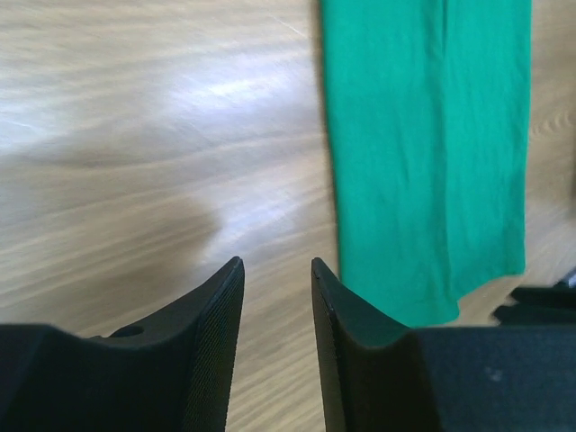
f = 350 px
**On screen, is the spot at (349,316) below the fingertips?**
Yes.

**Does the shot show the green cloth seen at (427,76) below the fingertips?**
No.

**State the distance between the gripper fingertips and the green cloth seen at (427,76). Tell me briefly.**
18.8 cm in a straight line.

